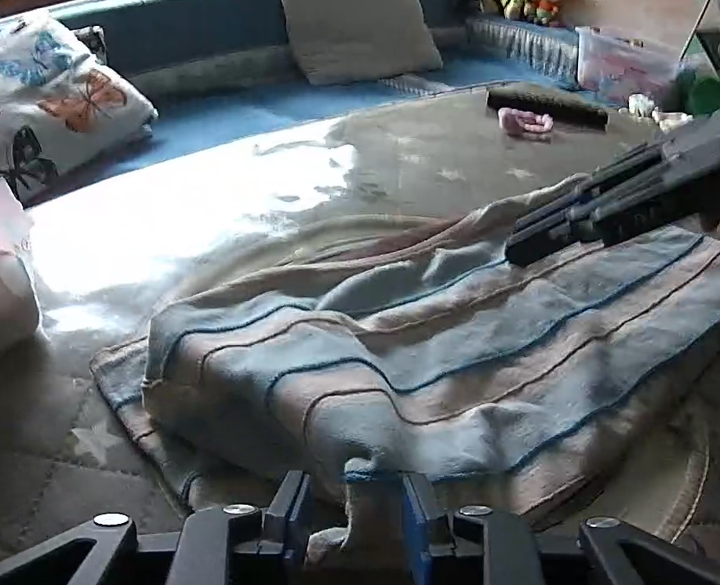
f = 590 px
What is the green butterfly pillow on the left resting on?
The butterfly pillow is white, not green

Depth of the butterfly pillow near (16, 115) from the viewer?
Roughly 1168mm.

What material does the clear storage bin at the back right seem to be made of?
Plastic

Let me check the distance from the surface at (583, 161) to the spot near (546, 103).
Close to 158mm.

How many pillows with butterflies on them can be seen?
Just one

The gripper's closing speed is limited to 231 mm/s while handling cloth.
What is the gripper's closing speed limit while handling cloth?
The closing speed limit is 231 mm/s.

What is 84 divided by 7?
84 divided by 7 is 12.

